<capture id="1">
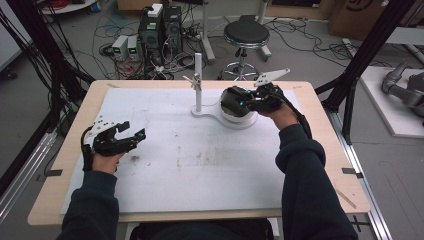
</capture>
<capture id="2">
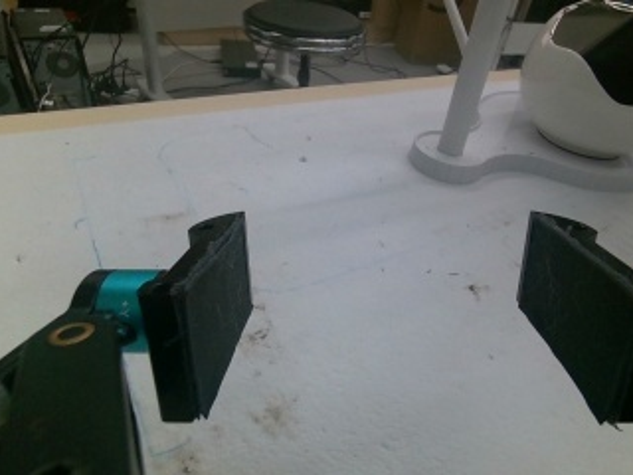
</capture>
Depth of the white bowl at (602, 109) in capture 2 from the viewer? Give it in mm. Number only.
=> 296
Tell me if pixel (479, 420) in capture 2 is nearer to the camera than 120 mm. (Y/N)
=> N
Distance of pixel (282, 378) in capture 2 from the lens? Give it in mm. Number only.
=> 180
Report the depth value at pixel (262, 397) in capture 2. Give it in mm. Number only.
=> 173
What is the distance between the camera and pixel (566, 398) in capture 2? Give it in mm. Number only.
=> 181
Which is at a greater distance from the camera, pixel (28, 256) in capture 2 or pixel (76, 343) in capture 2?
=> pixel (28, 256) in capture 2
